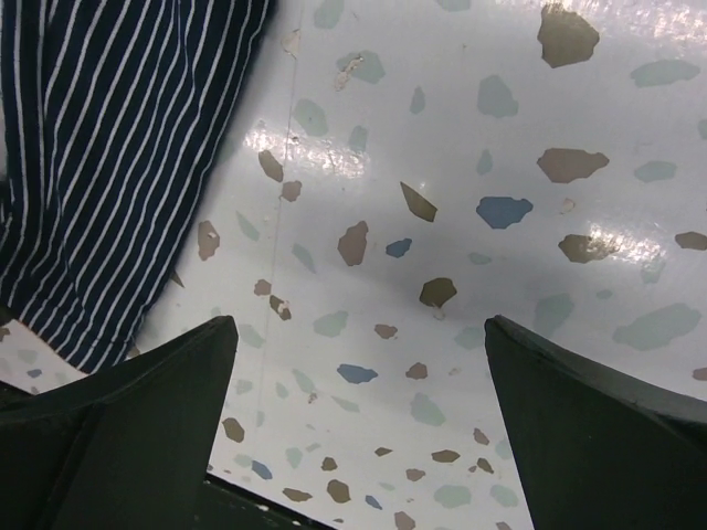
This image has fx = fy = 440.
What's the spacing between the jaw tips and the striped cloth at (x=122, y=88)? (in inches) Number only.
5.1
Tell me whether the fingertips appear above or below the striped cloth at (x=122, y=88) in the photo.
below
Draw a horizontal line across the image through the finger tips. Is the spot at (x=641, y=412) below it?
yes
